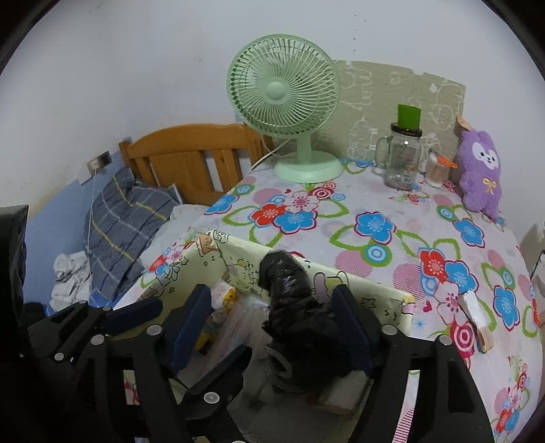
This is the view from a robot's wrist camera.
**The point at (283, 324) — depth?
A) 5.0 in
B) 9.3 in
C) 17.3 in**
A

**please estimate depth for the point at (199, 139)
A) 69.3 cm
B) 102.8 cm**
A

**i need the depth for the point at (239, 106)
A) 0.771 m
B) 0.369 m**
B

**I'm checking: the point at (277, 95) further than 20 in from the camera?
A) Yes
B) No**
B

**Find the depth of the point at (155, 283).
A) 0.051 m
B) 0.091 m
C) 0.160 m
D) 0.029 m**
C

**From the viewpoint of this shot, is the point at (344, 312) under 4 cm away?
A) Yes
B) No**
B

